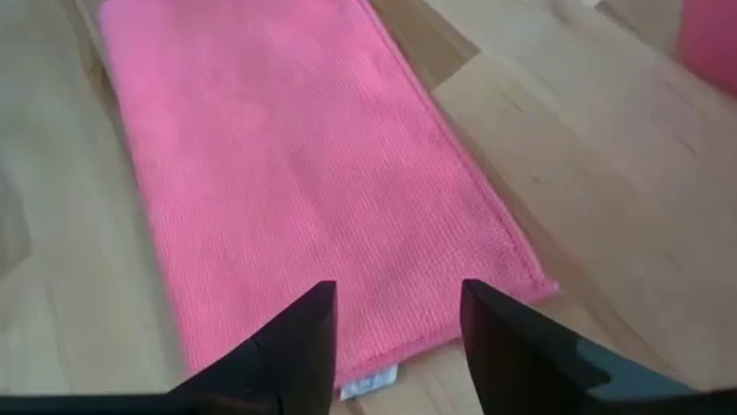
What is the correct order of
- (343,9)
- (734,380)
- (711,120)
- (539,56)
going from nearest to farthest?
(734,380) < (711,120) < (539,56) < (343,9)

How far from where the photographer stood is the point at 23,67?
0.35 meters

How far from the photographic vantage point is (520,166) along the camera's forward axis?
18.2cm

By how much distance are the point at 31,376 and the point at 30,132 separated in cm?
17.6

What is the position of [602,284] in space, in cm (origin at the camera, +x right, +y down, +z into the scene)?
(8.1, 2.7, 15.8)

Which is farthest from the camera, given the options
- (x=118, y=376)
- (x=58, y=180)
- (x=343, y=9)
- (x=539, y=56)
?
(x=58, y=180)

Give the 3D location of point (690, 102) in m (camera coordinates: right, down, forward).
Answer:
(0.118, -0.038, 0.168)

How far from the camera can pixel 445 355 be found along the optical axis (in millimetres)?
168

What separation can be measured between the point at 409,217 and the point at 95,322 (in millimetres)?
177

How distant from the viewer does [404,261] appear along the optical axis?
0.608 ft

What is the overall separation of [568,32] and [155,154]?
8.70 inches

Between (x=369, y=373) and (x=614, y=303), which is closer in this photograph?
(x=614, y=303)

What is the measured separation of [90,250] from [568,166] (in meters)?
0.25

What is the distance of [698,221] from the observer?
15.4 centimetres

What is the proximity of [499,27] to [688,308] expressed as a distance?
0.14 metres

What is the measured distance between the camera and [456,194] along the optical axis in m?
0.19

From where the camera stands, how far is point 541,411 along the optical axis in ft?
0.22

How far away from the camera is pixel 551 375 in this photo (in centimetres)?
6.4

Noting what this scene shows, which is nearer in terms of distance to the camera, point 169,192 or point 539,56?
point 539,56

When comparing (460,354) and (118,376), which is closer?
(460,354)

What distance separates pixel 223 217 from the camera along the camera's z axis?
0.743 ft

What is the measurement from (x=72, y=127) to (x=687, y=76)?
344 mm

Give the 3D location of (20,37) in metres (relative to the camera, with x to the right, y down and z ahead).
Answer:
(-0.286, -0.140, 0.368)
